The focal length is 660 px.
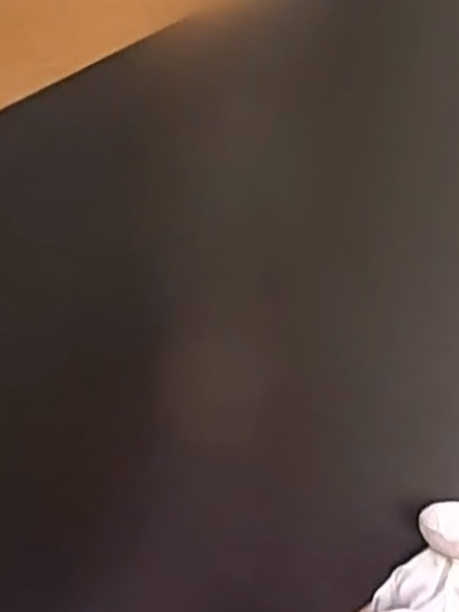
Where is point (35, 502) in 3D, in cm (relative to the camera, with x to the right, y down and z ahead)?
(-15.3, 15.4, 55.9)

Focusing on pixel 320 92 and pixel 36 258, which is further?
pixel 320 92

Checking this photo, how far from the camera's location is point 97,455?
0.588m

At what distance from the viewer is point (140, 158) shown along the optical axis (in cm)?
57.9

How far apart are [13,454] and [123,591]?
14.9 cm

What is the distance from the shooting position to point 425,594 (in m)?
0.326

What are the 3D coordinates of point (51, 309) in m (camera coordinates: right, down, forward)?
(-0.146, 0.001, 0.555)

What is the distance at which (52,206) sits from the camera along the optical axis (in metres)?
0.537

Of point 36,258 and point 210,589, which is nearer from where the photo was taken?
point 36,258

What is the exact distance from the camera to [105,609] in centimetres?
57.6

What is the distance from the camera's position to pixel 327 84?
0.621m

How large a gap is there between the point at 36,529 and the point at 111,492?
0.065 metres

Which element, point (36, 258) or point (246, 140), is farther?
point (246, 140)

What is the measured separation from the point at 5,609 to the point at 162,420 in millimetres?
180

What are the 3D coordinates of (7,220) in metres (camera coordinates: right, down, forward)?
(-0.170, -0.067, 0.510)

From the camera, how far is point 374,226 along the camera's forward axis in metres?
0.636

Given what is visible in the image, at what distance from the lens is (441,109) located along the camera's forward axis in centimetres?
60.5

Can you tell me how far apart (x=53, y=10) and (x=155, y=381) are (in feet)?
1.624

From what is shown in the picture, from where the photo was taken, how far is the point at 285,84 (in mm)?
616

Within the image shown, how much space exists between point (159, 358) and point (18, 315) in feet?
0.438

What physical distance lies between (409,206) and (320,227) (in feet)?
0.292
